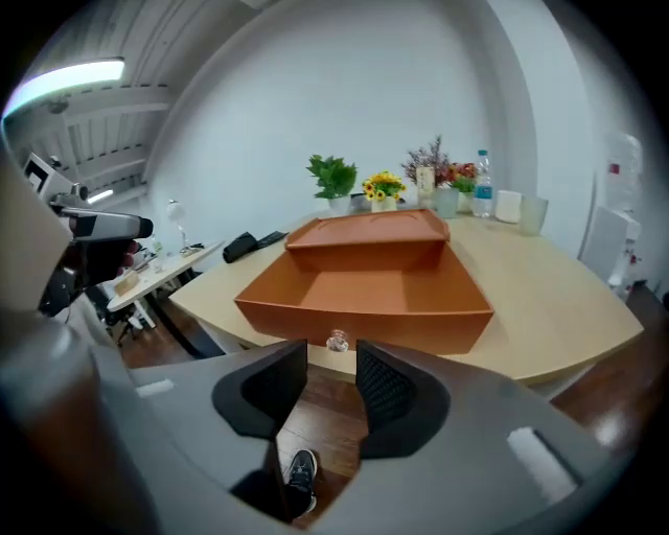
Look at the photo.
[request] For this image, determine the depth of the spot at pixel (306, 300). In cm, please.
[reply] About 23.5 centimeters
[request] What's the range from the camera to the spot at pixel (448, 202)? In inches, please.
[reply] About 16.4 inches
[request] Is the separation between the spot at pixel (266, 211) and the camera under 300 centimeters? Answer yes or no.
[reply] Yes
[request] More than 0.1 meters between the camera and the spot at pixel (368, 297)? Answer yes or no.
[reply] Yes
